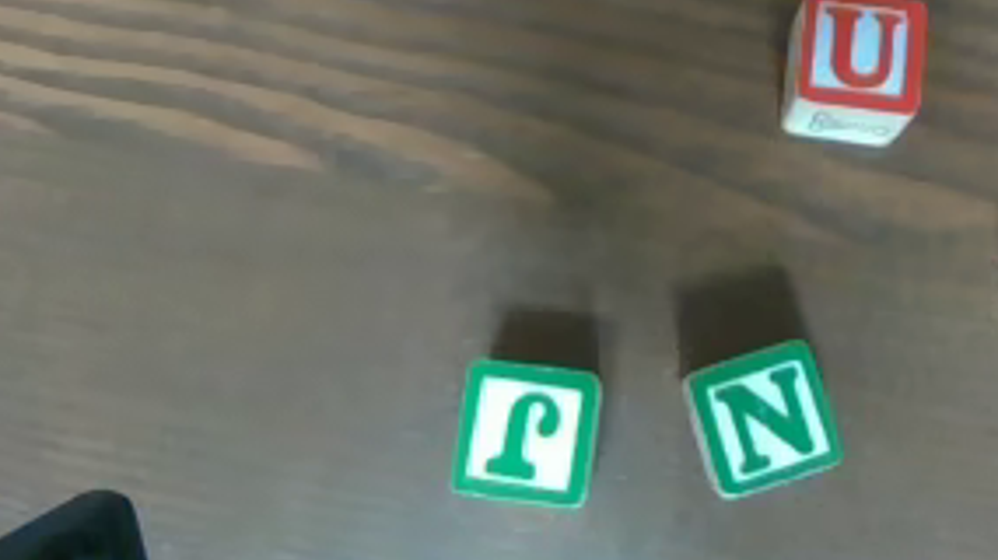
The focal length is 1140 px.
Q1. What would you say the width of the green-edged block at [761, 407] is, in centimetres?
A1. 3.1cm, roughly.

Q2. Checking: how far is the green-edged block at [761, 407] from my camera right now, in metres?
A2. The depth is 0.257m.

